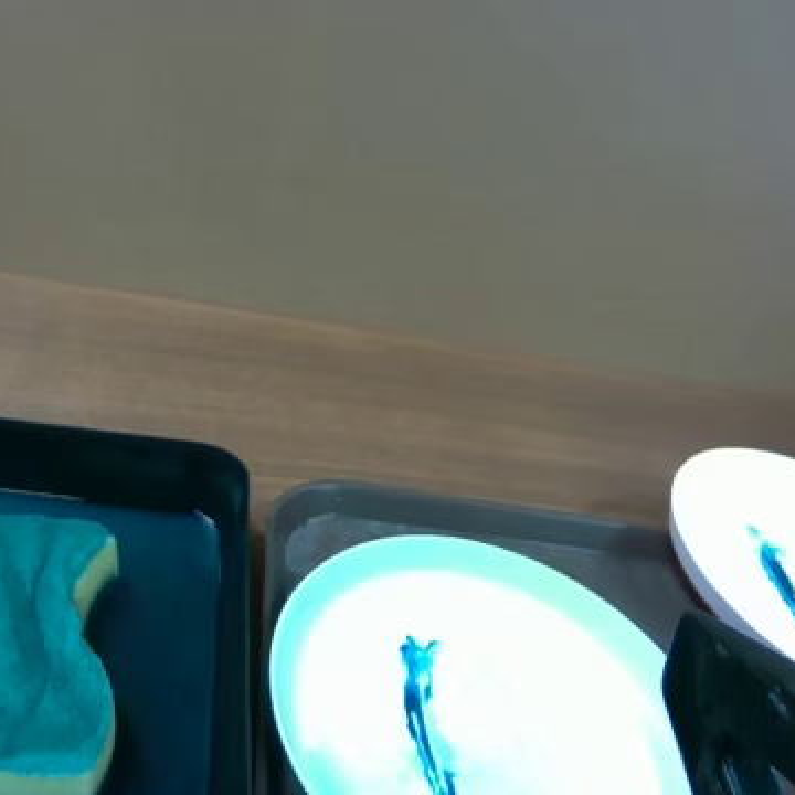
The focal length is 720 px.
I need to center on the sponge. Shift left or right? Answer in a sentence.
Compared with the jaws, the sponge is off to the left.
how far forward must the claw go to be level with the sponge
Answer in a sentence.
In the pointing direction, the distance still to close between the jaws and the sponge is 0.151 m.
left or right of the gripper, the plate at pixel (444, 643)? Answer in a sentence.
Horizontally, the plate at pixel (444, 643) is offset from the gripper to the right.
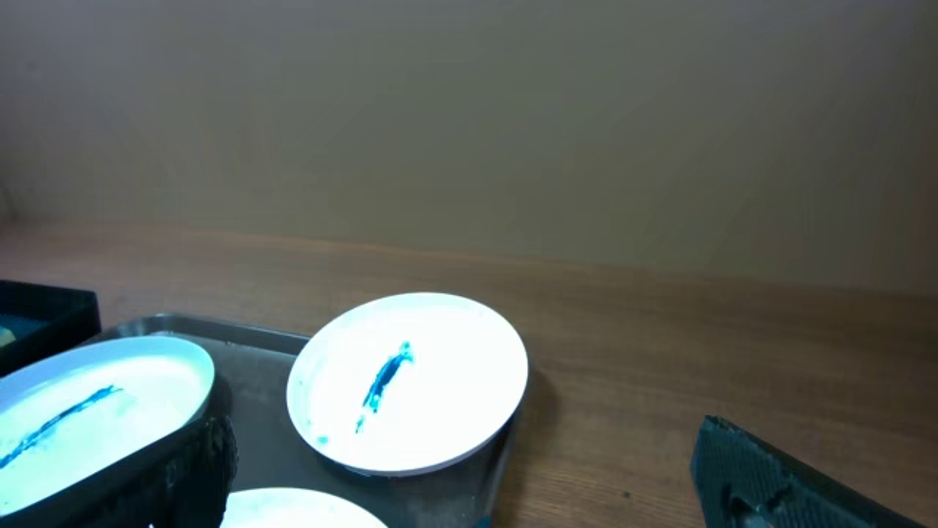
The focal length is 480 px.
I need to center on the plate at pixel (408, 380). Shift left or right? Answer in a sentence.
Compared with the jaws, the plate at pixel (408, 380) is off to the left.
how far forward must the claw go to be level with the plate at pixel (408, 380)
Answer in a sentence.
In the pointing direction, the distance still to close between the jaws and the plate at pixel (408, 380) is 0.232 m.
